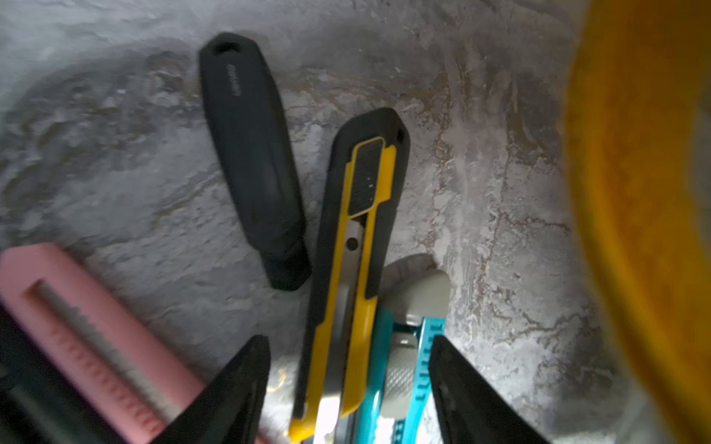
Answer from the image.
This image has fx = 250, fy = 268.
Where along the depth axis is the black knife at pixel (x=249, y=153), counting from the camera?
(A) 27.5 cm
(B) 16.9 cm
(C) 10.4 cm
Answer: C
Where along the depth axis is the pink knife at pixel (x=87, y=327), counting from the camera?
(A) 6.3 cm
(B) 10.0 cm
(C) 25.4 cm
(D) 16.0 cm
Answer: B
Where along the depth axis is the yellow-and-black art knife at pixel (x=358, y=215), counting from the camera?
(A) 10.5 cm
(B) 5.7 cm
Answer: A
Where along the depth axis is the teal knife at pixel (x=404, y=365), counting from the camera?
(A) 10.8 cm
(B) 5.0 cm
(C) 23.5 cm
(D) 51.3 cm
Answer: A
gripper aperture needed for the black knife at pixel (x=249, y=153)?
(A) 6.1 cm
(B) 3.0 cm
(C) 12.5 cm
Answer: B
